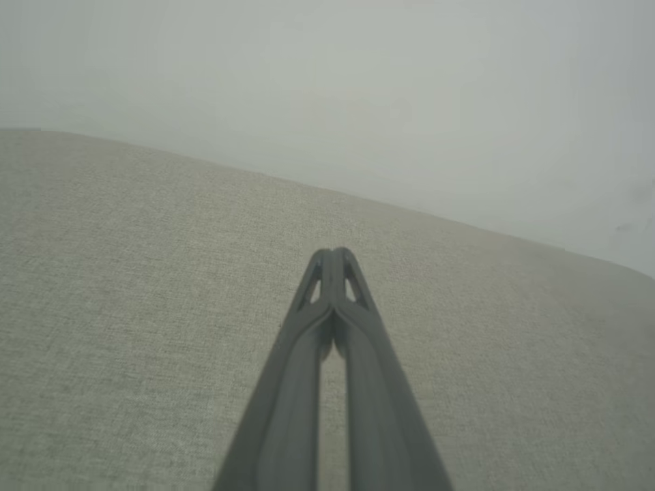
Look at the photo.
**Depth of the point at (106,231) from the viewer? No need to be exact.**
About 11in

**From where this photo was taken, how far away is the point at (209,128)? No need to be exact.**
About 22in

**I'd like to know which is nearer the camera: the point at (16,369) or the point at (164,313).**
The point at (16,369)

